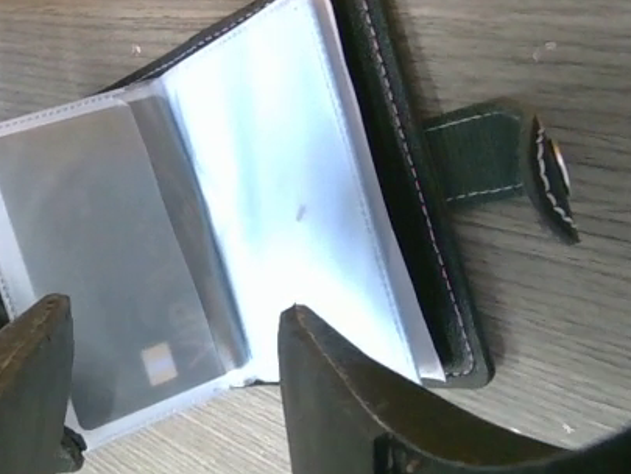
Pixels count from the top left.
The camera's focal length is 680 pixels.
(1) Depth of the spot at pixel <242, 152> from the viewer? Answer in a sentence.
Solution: In this image, the depth of the spot at pixel <242, 152> is roughly 18.2 centimetres.
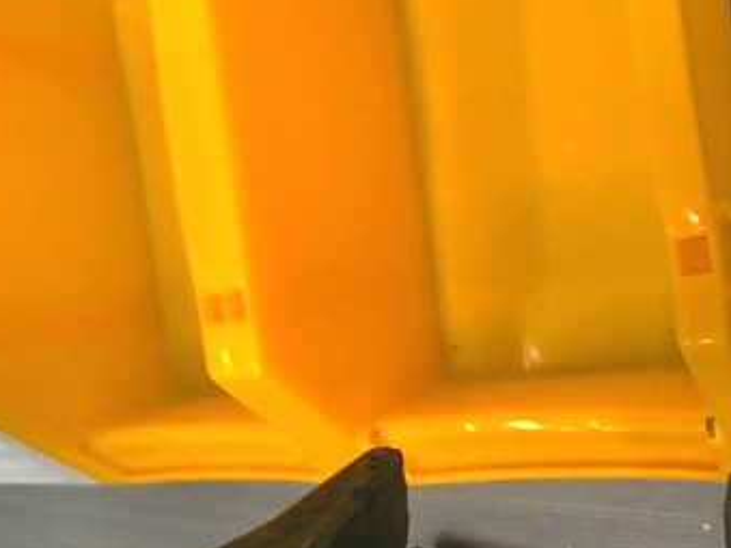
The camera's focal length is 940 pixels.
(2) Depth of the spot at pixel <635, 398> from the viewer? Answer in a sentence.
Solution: In this image, the depth of the spot at pixel <635, 398> is roughly 22.0 centimetres.
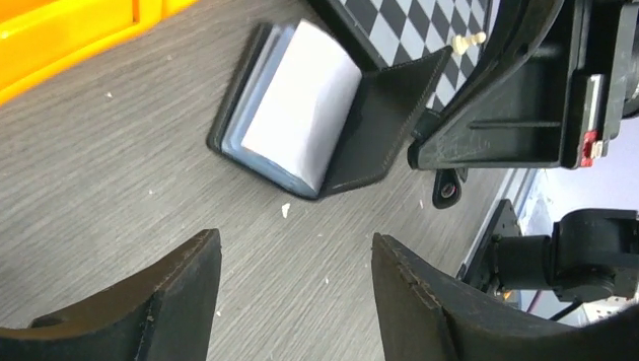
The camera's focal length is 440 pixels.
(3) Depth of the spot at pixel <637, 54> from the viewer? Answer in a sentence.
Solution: In this image, the depth of the spot at pixel <637, 54> is roughly 23.6 centimetres.
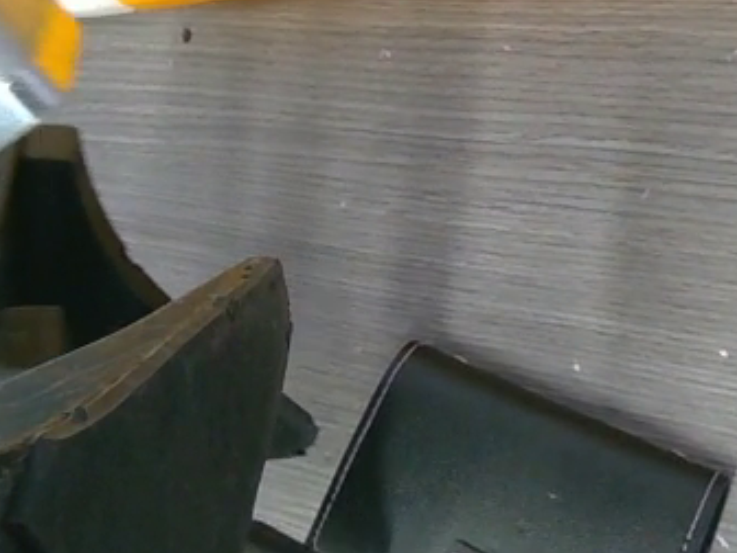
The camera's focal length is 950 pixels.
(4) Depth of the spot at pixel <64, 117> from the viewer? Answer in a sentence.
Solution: In this image, the depth of the spot at pixel <64, 117> is roughly 40.3 centimetres.
